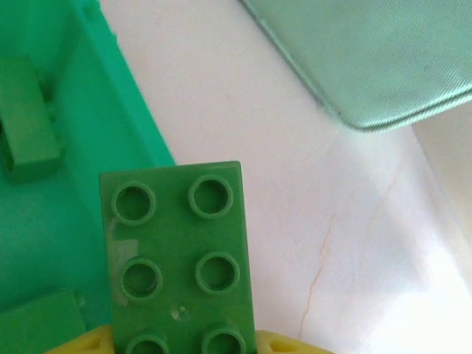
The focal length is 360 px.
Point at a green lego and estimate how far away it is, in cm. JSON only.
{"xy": [183, 333], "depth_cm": 7.8}
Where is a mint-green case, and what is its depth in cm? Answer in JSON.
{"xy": [386, 63], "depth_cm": 24.4}
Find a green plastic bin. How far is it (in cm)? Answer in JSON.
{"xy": [25, 241], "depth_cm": 16.9}
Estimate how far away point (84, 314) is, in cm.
17.7
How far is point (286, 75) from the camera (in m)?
0.288
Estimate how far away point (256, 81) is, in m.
0.270
